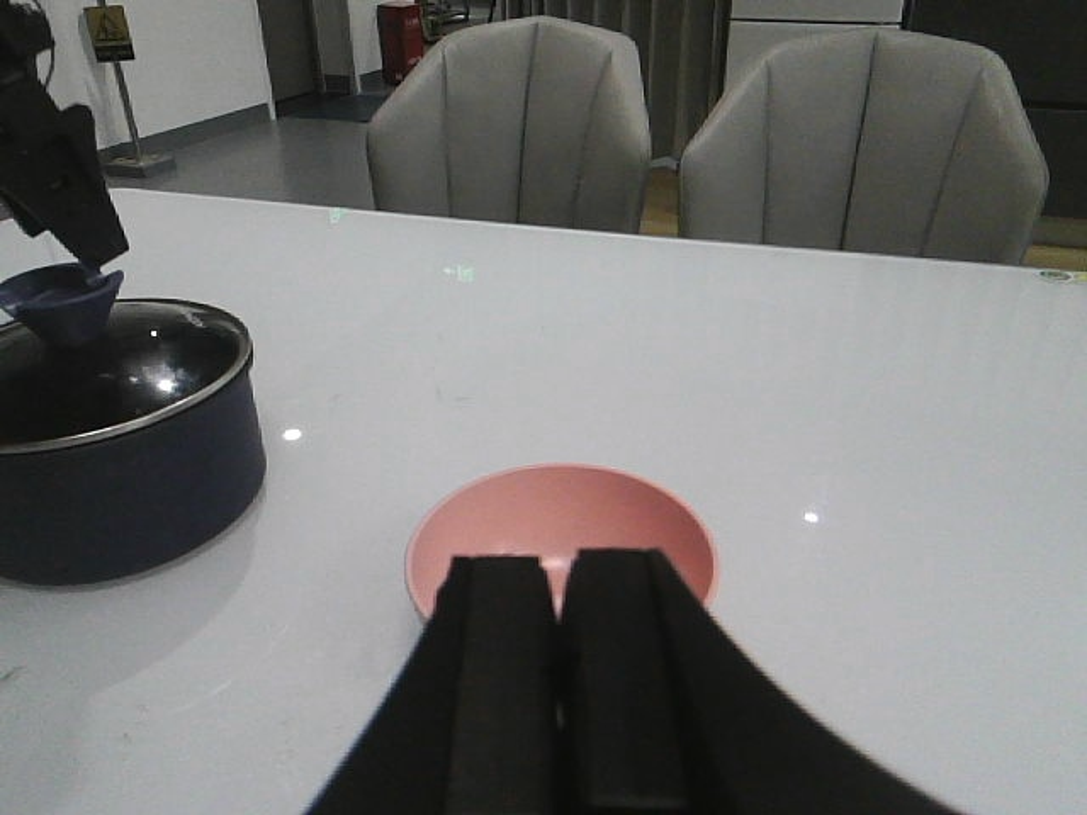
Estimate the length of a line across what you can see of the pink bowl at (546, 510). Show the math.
True size ≈ 13.9 cm
Opposite edges: (409, 544), (705, 528)
Size in the image = √((705 − 409)² + (544 − 528)²) = 296 px
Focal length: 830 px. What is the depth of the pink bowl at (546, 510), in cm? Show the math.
Distance = focal length × true size ÷ size in the image = 830 × 13.9 ÷ 296 = 39.0 cm
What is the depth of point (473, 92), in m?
1.402
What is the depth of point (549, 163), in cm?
139.7
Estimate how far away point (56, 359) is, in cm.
44.8
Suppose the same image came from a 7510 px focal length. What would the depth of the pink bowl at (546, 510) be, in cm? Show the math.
Distance = focal length × true size ÷ size in the image = 7510 × 13.9 ÷ 296 = 352.7 cm
